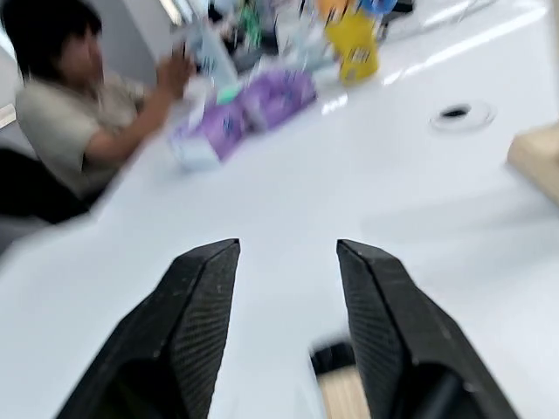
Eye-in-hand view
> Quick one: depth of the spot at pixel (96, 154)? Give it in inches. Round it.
29in
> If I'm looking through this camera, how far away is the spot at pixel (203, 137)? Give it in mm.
421mm
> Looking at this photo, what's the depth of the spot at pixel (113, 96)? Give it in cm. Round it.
92cm
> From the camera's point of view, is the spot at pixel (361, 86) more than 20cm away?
yes
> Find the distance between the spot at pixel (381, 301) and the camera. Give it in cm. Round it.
6cm
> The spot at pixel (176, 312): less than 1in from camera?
no
